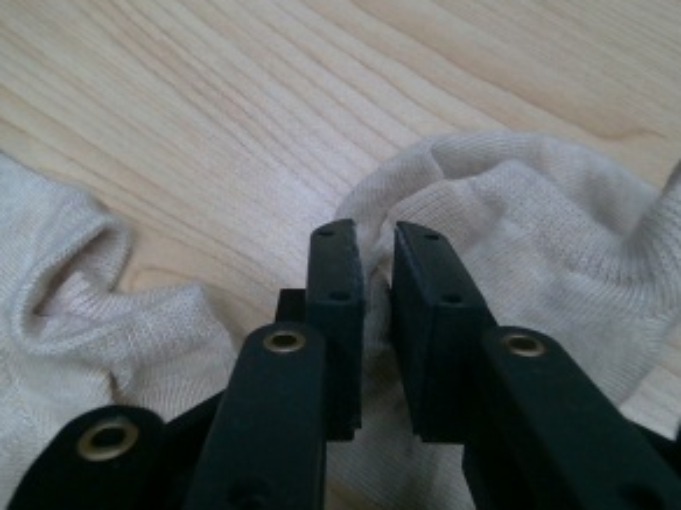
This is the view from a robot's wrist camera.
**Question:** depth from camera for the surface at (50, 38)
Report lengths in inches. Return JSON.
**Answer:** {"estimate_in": 6.1}

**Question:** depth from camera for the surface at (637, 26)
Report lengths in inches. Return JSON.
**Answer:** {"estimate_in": 6.6}

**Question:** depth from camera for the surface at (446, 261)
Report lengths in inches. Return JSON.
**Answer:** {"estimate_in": 3.4}

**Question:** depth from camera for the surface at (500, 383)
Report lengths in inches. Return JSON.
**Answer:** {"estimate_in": 2.5}

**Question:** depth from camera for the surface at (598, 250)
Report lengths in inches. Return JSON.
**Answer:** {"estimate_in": 4.0}

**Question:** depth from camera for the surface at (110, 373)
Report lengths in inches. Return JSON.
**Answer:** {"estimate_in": 3.9}

